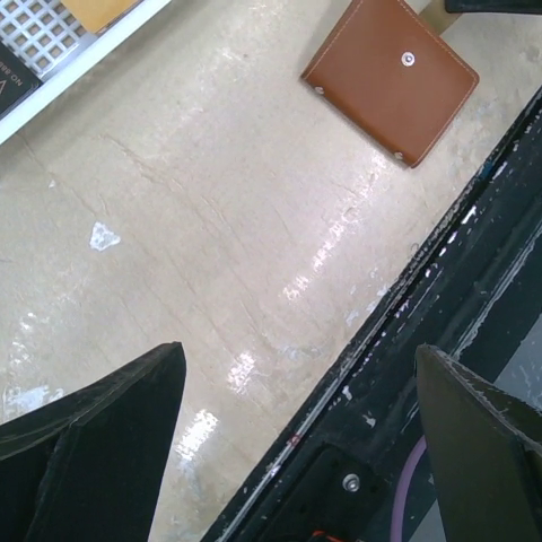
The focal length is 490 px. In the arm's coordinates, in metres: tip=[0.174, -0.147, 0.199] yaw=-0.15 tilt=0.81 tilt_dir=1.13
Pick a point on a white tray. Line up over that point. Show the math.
White tray: pixel (35, 25)
Going straight down, the gripper lands at: (226, 290)
Error right in the image ≈ -0.109 m
Error up in the image ≈ 0.155 m
Image right, in the arm's axes = (cos(yaw), sin(yaw)) = (cos(-0.15), sin(-0.15)) = (0.989, -0.149)
Image up, in the arm's axes = (-sin(yaw), cos(yaw)) = (0.149, 0.989)
Move = error right × image right + error up × image up = -0.109 × (0.989, -0.149) + 0.155 × (0.149, 0.989) = (-0.085, 0.170) m
Goal = tip + move = (0.174, -0.147) + (-0.085, 0.170) = (0.089, 0.023) m
Length of the move = √((-0.085)² + 0.170²) = 0.190 m
Lined up to begin with (within 0.02 m)? 0.190 ≥ 0.02, so no
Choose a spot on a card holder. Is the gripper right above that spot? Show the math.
Card holder: pixel (387, 72)
Going straight down, the gripper lands at: (226, 290)
Error right in the image ≈ 0.108 m
Error up in the image ≈ 0.150 m
Image right, in the arm's axes = (cos(yaw), sin(yaw)) = (cos(-0.15), sin(-0.15)) = (0.989, -0.149)
Image up, in the arm's axes = (-sin(yaw), cos(yaw)) = (0.149, 0.989)
Move = error right × image right + error up × image up = 0.108 × (0.989, -0.149) + 0.150 × (0.149, 0.989) = (0.129, 0.132) m
Goal = tip + move = (0.174, -0.147) + (0.129, 0.132) = (0.303, -0.015) m
Length of the move = √(0.129² + 0.132²) = 0.185 m
Lined up (within 0.02 m)? 0.185 ≥ 0.02, so no
